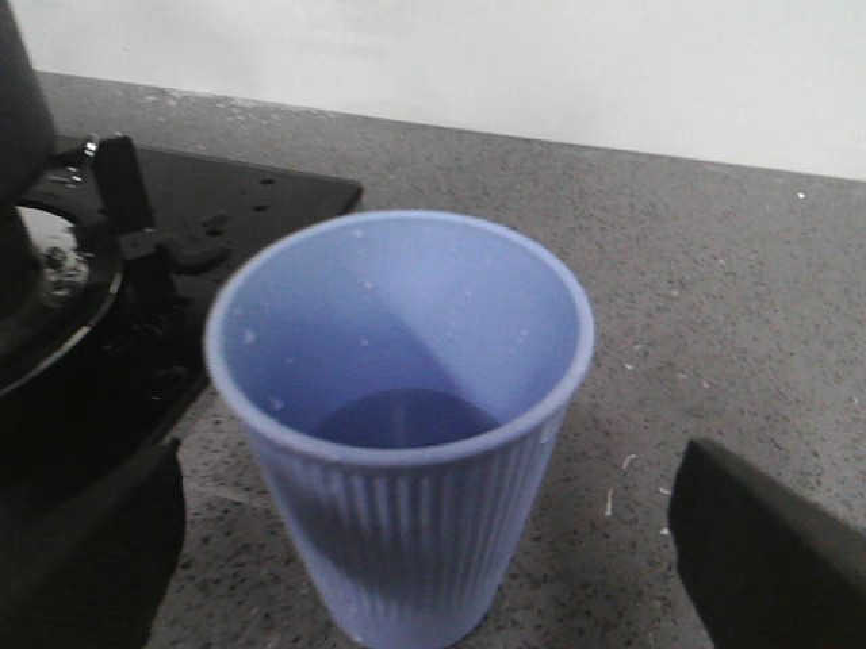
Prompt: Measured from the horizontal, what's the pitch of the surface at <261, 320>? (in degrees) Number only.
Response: 76

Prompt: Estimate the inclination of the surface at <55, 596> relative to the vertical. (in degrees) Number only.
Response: 4

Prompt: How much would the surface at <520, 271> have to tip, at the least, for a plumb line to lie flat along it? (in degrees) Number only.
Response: 17

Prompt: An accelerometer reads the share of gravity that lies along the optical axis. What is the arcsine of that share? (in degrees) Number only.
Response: 41

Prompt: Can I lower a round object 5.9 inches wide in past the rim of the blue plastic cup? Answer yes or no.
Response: no

